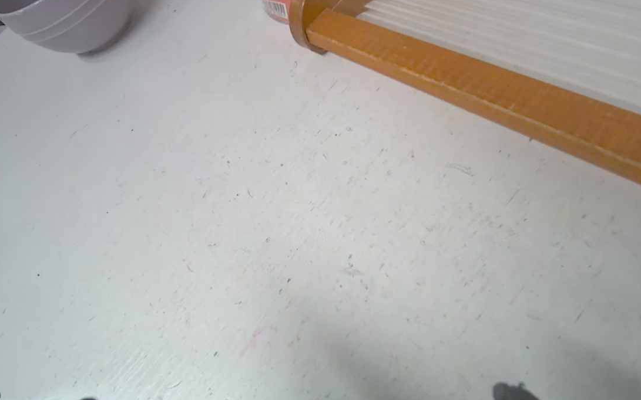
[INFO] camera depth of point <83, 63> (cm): 31.6
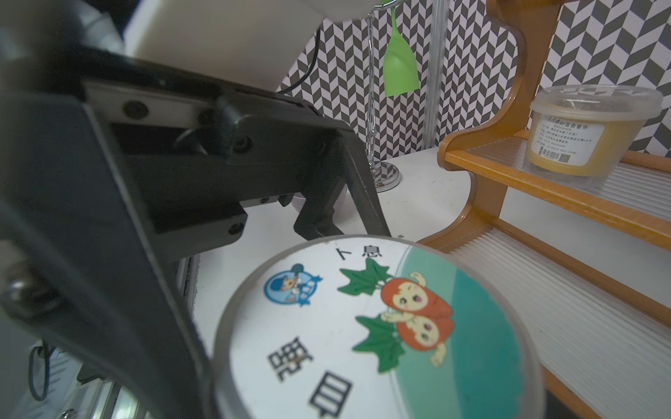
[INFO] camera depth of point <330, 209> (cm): 14.3
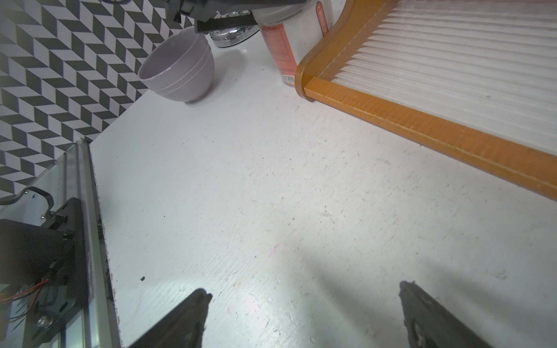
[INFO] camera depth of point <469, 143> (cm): 13.0
